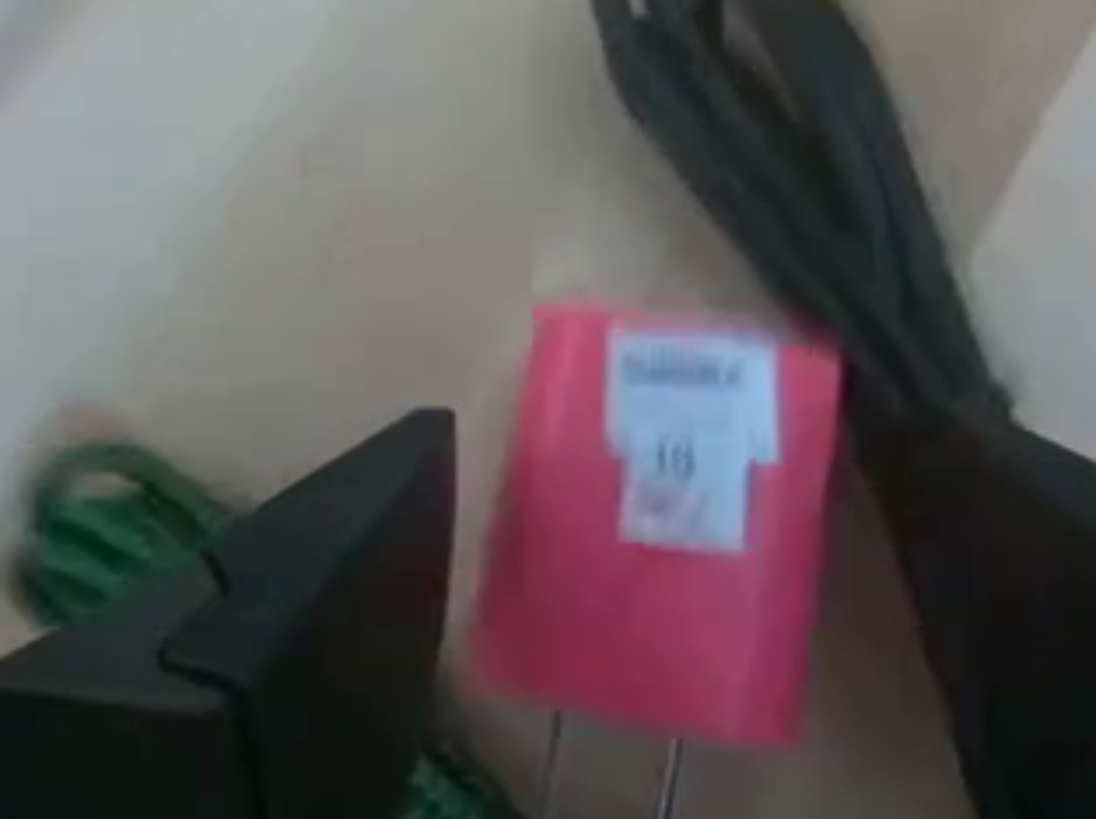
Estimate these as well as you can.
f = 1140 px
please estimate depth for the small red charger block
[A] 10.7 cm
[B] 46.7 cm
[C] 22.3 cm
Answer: [A] 10.7 cm
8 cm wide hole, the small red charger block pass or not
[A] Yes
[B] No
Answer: [A] Yes
